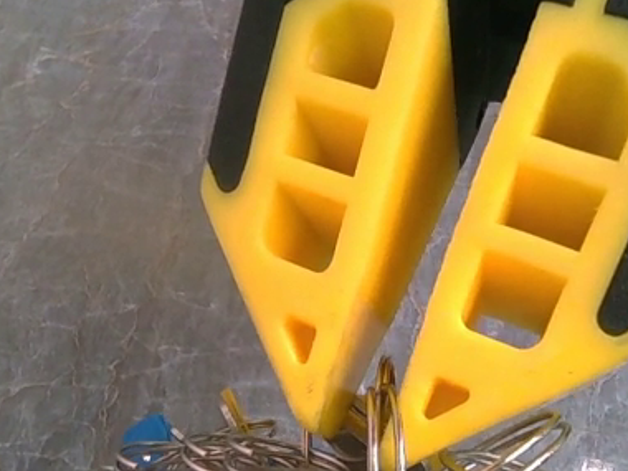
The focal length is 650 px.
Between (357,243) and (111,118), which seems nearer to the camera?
(357,243)

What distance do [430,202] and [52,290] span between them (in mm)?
199

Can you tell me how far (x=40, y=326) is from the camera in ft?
0.822

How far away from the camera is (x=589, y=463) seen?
0.749 ft

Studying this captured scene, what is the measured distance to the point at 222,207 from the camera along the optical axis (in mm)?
91

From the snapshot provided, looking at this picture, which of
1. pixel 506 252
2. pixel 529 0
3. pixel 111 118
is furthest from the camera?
pixel 111 118

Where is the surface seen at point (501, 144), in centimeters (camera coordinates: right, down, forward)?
(2.3, -1.1, 7.8)

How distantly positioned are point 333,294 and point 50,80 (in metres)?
0.292

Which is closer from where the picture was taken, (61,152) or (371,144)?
(371,144)

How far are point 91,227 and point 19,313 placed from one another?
4.7 centimetres

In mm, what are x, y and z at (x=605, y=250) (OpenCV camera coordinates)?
(34, 2, 73)

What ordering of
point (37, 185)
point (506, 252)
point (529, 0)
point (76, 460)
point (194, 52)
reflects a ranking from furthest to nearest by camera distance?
point (194, 52) > point (37, 185) > point (76, 460) > point (529, 0) > point (506, 252)

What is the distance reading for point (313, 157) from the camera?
9.3cm

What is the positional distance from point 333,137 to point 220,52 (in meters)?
0.283

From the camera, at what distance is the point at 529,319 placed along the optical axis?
0.289ft

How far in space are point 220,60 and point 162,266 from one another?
5.26 inches

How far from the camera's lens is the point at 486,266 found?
0.267ft

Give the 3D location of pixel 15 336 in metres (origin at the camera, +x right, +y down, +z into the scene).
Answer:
(-0.110, 0.038, 0.247)

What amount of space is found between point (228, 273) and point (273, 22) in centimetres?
19.0

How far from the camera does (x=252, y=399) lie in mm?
237

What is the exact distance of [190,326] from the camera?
0.834 feet

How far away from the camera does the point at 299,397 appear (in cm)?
8.7

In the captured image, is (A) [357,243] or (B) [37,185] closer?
(A) [357,243]
